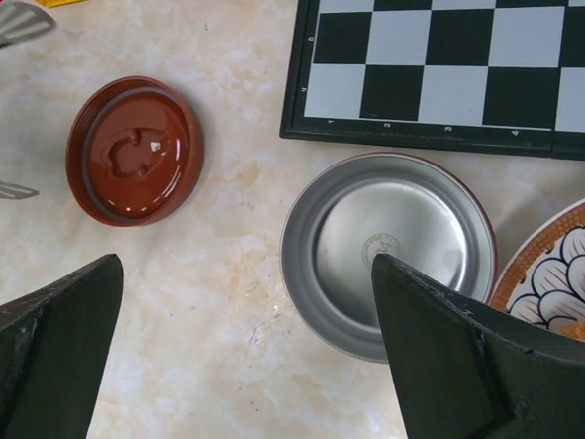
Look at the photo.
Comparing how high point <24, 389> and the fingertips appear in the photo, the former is lower.
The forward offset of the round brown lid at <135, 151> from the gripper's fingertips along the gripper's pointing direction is 17.2 centimeters.
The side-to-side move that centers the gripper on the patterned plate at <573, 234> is 17.1 centimeters right.
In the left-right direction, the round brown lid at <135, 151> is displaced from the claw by 9.4 centimeters left.
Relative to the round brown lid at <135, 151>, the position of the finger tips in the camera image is lower.
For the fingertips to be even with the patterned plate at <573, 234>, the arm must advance 5.2 centimeters.
